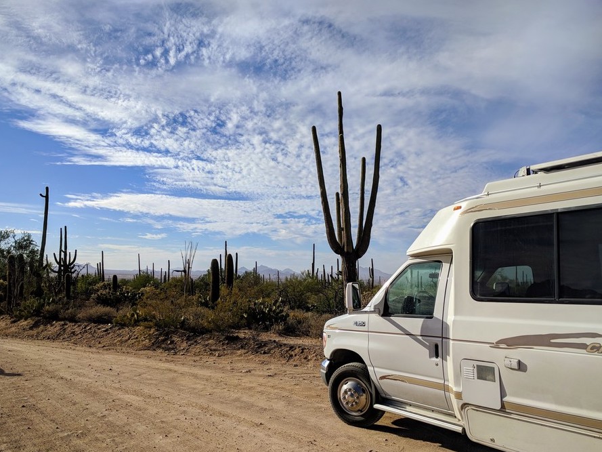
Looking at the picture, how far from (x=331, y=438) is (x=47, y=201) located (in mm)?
30278

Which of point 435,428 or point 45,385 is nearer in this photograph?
point 435,428

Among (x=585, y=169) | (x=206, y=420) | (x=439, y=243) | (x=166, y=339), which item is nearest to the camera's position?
(x=585, y=169)

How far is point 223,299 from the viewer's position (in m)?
15.7

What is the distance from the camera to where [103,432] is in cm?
611

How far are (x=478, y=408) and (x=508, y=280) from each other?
4.28ft

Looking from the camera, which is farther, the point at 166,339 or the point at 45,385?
the point at 166,339

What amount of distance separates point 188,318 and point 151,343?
51.9 inches

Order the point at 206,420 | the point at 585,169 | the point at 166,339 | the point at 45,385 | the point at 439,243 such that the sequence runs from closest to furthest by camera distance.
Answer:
the point at 585,169 → the point at 439,243 → the point at 206,420 → the point at 45,385 → the point at 166,339

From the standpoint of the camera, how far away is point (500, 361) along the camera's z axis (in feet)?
15.4

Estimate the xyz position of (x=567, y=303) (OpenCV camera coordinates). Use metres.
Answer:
(2.39, 0.70, 4.38)

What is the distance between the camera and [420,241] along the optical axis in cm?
602

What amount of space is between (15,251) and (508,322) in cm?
3488

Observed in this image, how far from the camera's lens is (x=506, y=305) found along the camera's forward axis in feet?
15.8

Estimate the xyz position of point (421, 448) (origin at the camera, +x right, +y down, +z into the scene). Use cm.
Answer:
(139, 257, 563)

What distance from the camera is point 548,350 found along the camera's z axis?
172 inches

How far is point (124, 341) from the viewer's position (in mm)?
14738

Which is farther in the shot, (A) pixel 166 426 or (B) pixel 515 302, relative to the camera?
(A) pixel 166 426

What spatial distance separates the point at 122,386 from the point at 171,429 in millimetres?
2896

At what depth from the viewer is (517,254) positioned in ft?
16.0

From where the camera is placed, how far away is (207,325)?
14.3 meters

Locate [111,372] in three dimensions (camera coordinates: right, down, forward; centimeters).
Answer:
(-395, 305, 1006)

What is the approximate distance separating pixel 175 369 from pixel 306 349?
327 cm
